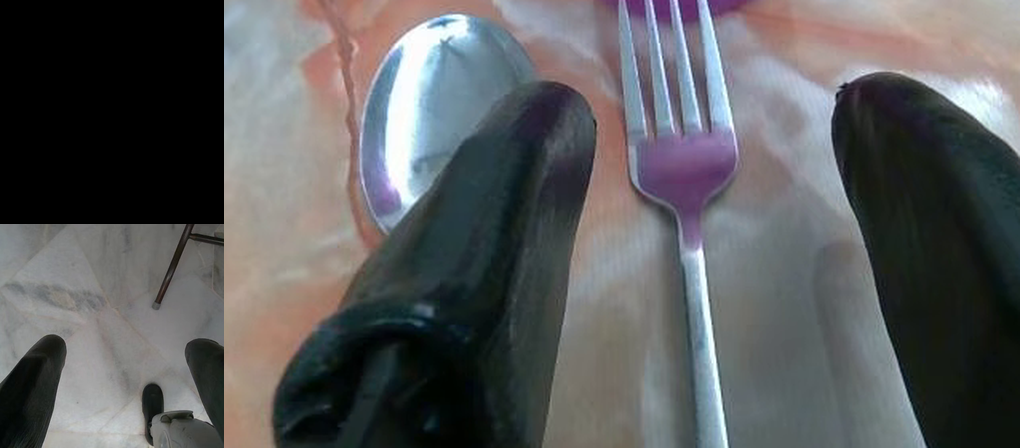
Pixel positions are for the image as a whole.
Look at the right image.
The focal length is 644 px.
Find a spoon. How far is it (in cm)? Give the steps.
Position in the image: (434, 115)
Endpoints: (359, 172), (497, 26)
Size in the image = √((497 - 359)² + (172 - 26)²) = 201 px
Real size ≈ 4.3 cm
Depth = focal length · real size / size in the image = 644 · 4.3 / 201 = 13.8 cm
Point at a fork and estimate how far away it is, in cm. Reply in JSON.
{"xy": [682, 187], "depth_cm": 13.2}
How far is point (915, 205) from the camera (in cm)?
7.7
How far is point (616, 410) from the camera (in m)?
0.109
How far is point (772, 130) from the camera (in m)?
0.140
